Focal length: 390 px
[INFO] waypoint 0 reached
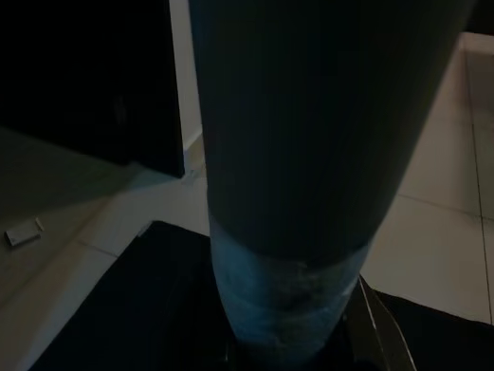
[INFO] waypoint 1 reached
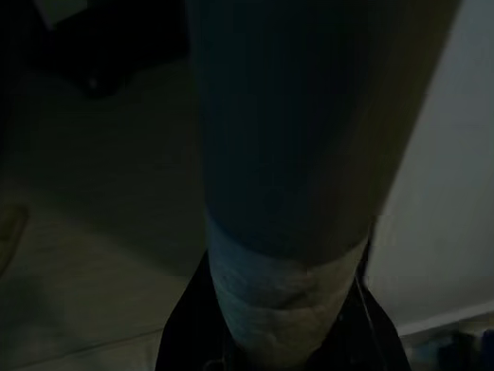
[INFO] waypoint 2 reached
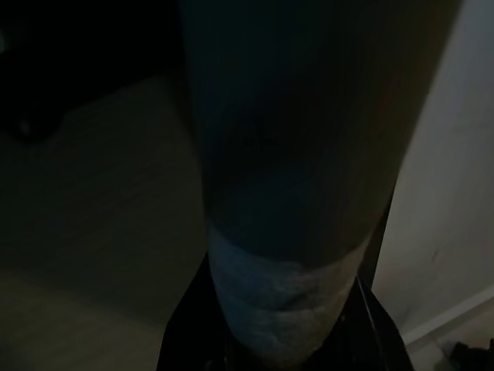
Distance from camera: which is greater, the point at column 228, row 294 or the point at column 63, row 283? the point at column 63, row 283
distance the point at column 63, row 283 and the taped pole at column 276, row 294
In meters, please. 0.975 metres
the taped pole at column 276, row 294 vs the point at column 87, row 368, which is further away the point at column 87, row 368
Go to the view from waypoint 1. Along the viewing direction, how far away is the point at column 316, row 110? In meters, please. 0.048 metres
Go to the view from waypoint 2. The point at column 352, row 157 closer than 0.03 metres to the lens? nope
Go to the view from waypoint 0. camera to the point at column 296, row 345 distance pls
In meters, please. 0.064 metres
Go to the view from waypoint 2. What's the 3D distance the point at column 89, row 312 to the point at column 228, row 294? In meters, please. 0.896 metres
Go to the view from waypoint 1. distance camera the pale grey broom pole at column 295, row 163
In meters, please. 0.051 metres
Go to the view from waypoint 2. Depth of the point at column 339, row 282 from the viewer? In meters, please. 0.060 metres
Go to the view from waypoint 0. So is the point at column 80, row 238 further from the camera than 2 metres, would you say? nope
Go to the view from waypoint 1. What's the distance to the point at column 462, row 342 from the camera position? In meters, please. 0.689 metres
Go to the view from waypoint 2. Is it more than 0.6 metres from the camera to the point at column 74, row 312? yep
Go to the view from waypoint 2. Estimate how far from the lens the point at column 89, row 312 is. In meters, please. 0.845 metres
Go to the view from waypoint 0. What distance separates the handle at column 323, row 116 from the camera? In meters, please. 0.046 metres
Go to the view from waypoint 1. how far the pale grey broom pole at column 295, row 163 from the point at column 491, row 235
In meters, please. 0.483 metres
